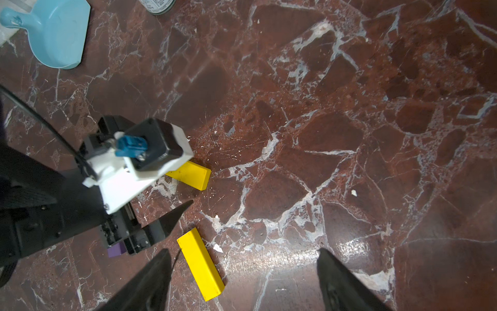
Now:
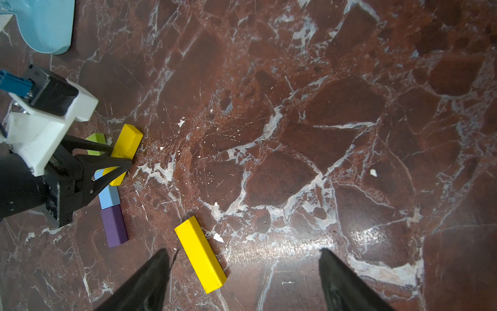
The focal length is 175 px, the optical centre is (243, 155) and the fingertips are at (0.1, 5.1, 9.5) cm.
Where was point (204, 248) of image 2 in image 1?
[204, 258]
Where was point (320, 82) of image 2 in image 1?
[311, 114]
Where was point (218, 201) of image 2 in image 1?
[219, 214]
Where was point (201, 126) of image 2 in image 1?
[205, 145]
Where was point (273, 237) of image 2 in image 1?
[269, 247]
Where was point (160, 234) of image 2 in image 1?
[161, 244]
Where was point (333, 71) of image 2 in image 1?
[321, 107]
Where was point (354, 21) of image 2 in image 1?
[338, 67]
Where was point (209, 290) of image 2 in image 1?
[207, 298]
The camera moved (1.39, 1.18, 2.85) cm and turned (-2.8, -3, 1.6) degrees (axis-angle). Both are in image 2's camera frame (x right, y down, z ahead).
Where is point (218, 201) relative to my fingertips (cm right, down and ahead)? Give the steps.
Match in image 1: (219, 214)
Lens distortion: small
Corrected for the turn = (219, 214) rotated by (2.8, 3, -1.6) degrees = (230, 205)
Shift in x = 230 - 218 = 12 px
Pixels from centre = 230 - 243 = -13 px
Depth = (focal length · move right - pixels from centre · move ahead) / shift = (175 · 1.39 - (-13) · 2.85) / 12 = (243.25 - (-37.05)) / 12 = 280.3 / 12 = 23.4 cm
Right of the camera ≈ -3.3 cm
Down from the camera ≈ 5.7 cm
From the fingertips = (right, down, depth) - fingertips = (-3.3, 5.7, 23.4) - (0.1, 5.1, 9.5) = (-3.4, 0.6, 13.9) cm
Is that point where the fingertips would close? no
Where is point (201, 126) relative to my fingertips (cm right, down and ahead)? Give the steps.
Match in image 1: (205, 145)
Lens distortion: small
Corrected for the turn = (205, 145) rotated by (2.8, 3, -1.6) degrees = (214, 137)
Shift in x = 214 - 201 = 13 px
Pixels from centre = 214 - 243 = -29 px
Depth = (focal length · move right - pixels from centre · move ahead) / shift = (175 · 1.39 - (-29) · 2.85) / 13 = (243.25 - (-82.65)) / 13 = 325.9 / 13 = 25.1 cm
Right of the camera ≈ -6.0 cm
Down from the camera ≈ -3.8 cm
From the fingertips = (right, down, depth) - fingertips = (-6.0, -3.8, 25.1) - (0.1, 5.1, 9.5) = (-6.1, -8.9, 15.6) cm
Is that point where the fingertips would close? no
